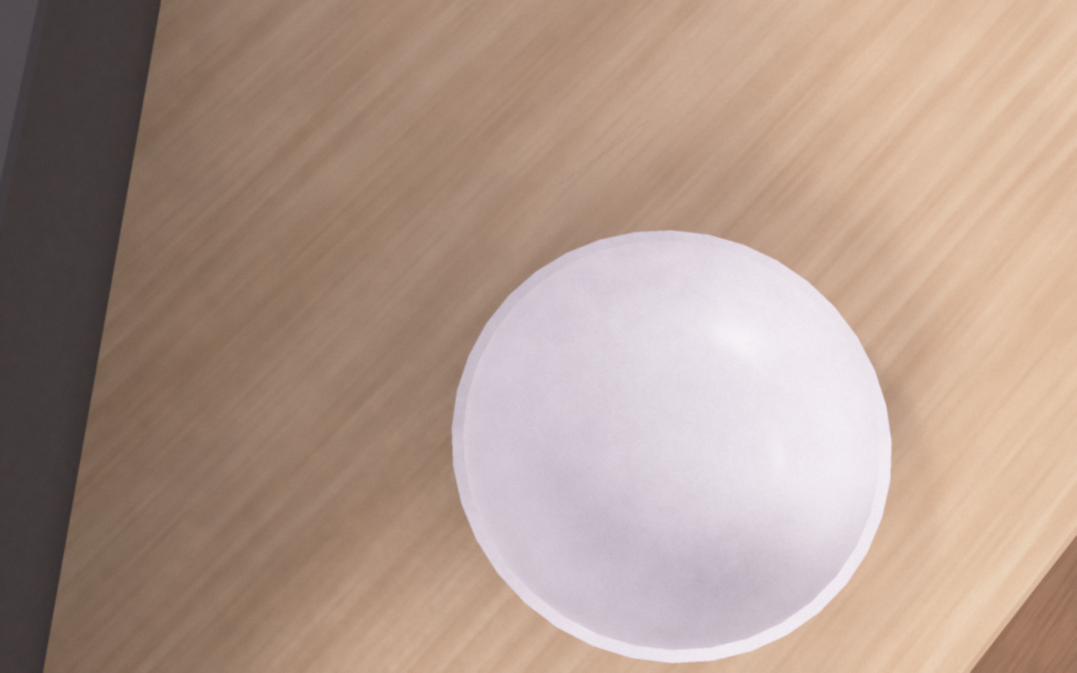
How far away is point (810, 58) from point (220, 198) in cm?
18.9

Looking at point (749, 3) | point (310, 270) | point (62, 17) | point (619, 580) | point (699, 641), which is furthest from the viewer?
point (749, 3)

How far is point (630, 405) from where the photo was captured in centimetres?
35.4

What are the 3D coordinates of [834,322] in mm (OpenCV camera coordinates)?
(79, -4, 331)

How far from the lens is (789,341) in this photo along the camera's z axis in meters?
0.347

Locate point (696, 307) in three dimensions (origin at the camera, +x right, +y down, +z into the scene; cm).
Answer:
(4.5, -0.8, 35.4)

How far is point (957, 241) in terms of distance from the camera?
14.79 inches

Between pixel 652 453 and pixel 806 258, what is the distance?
0.078 m

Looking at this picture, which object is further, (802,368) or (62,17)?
(802,368)

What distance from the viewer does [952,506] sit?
35.2 centimetres

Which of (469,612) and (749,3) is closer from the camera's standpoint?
(469,612)

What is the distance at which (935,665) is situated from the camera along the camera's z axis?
339mm

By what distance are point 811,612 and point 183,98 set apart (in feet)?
0.790

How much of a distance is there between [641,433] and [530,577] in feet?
0.185

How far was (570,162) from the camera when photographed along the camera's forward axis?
38.1 centimetres

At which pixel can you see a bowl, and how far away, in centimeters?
(671,446), 35.1 centimeters

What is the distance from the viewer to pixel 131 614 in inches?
13.34

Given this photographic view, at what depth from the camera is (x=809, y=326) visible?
341 mm
